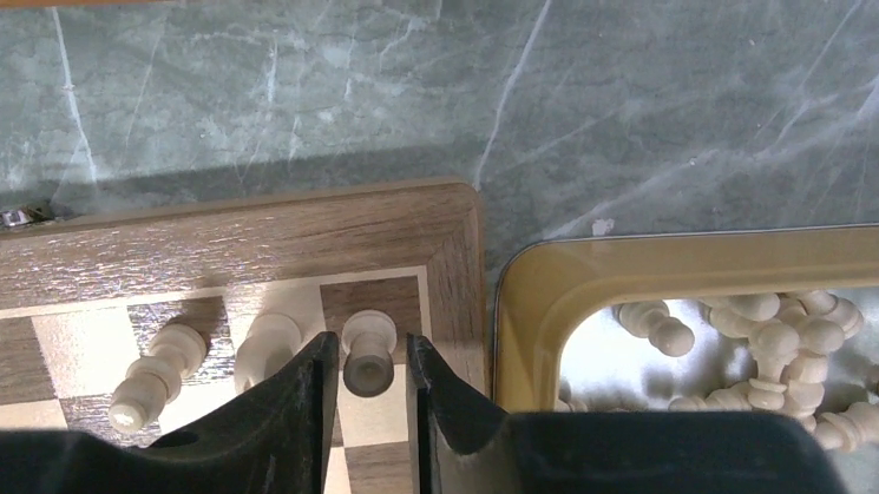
<question>left or right of the jaws: the yellow tray at (590, 267)
Tell me briefly.</question>
<answer>Right, that's it.</answer>
<question>How far would my fingertips travel in a straight line to get to the cream rook at (368, 368)? Tell me briefly.</question>
<answer>Distance is 0.008 m.</answer>
<question>Would the yellow tray at (590, 267) remain out ahead of the end effector after it moves 0.03 m forward? (yes/no)</question>
<answer>no</answer>
